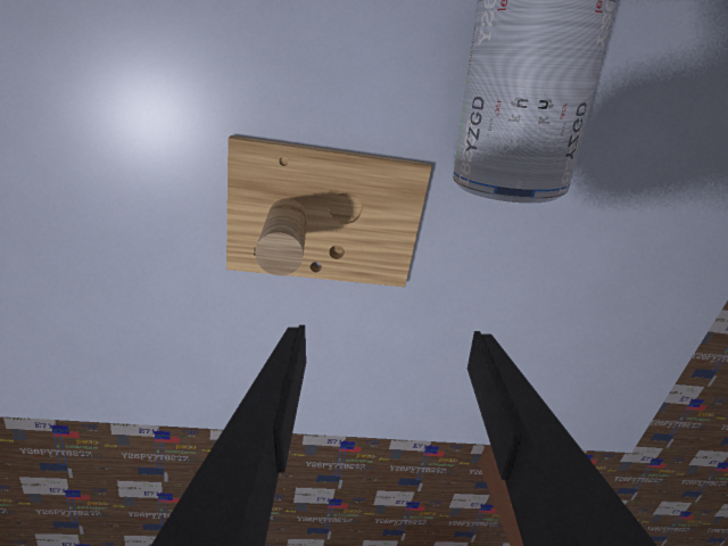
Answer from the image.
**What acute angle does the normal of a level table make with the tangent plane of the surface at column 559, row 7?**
77 deg.

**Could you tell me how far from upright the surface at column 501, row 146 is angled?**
53 deg.

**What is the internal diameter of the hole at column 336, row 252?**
1.2cm.

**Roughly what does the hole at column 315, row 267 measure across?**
0.9cm.

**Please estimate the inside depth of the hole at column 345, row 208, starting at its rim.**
0.5cm.

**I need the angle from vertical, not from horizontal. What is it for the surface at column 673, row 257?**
90 deg.

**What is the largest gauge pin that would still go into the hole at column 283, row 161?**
0.6cm.

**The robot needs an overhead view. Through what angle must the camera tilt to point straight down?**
27 deg.

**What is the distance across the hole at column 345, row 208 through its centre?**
2.4cm.

